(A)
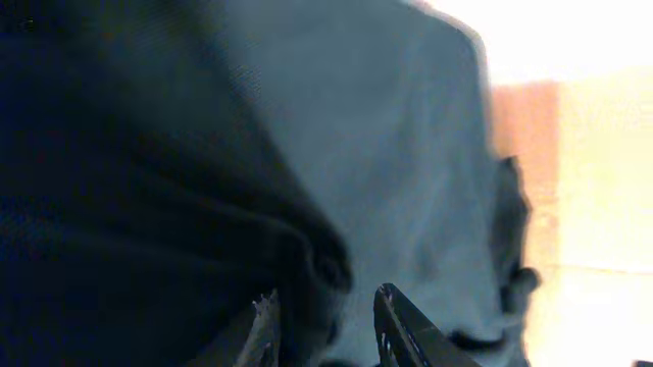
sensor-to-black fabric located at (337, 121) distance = 12.0 cm
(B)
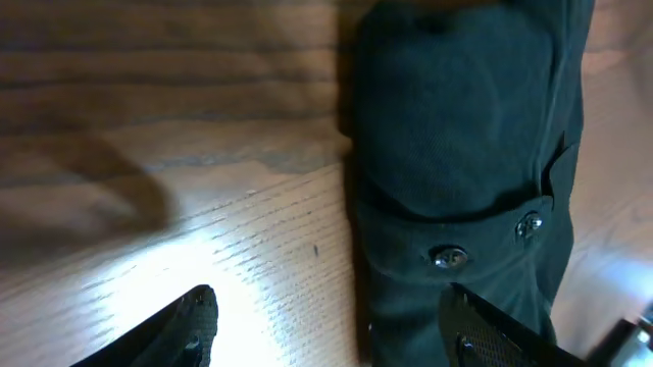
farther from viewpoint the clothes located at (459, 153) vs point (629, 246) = point (629, 246)
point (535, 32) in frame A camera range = 58.5 cm
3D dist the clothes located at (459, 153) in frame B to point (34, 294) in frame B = 13.8 cm
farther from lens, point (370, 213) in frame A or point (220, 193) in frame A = point (370, 213) in frame A
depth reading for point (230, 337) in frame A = 6.3 cm
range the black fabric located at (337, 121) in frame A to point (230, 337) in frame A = 8.0 cm
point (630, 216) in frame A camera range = 65.5 cm
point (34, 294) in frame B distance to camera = 9.5 cm
